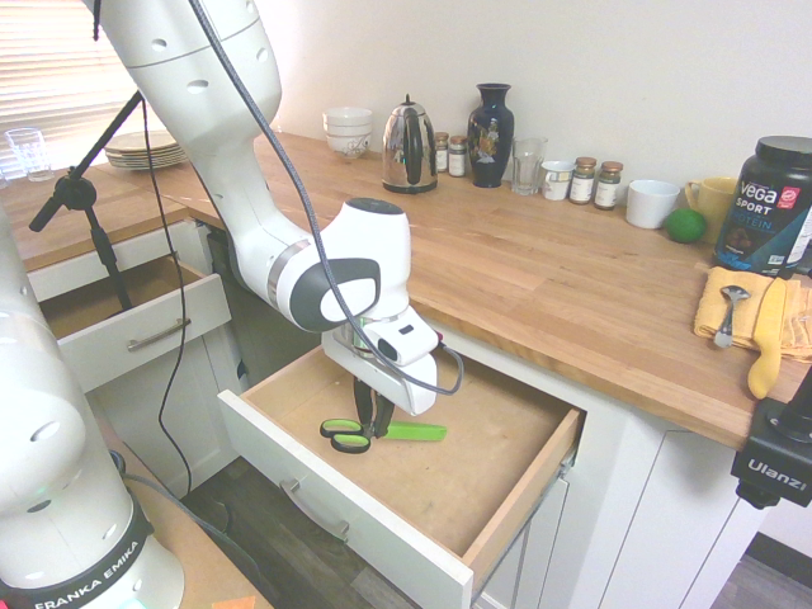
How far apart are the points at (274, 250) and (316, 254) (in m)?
0.058
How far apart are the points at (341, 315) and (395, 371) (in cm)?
13.4
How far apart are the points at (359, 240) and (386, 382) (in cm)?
20.4
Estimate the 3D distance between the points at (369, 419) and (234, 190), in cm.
37.9
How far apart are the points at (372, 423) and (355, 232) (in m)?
0.327
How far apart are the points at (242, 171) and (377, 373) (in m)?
0.296
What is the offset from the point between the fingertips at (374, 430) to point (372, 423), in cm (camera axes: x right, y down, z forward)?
-0.4, -1.1, 0.3
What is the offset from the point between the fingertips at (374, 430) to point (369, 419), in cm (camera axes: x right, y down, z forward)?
-0.7, -1.8, -0.6
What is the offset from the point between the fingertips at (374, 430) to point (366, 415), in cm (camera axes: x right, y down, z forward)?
-1.2, -2.6, -1.6
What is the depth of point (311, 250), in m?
0.505
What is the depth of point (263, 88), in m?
0.375
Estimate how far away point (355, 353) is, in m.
0.663
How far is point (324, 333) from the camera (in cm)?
70.4
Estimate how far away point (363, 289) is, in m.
0.521
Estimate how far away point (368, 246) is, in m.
0.530
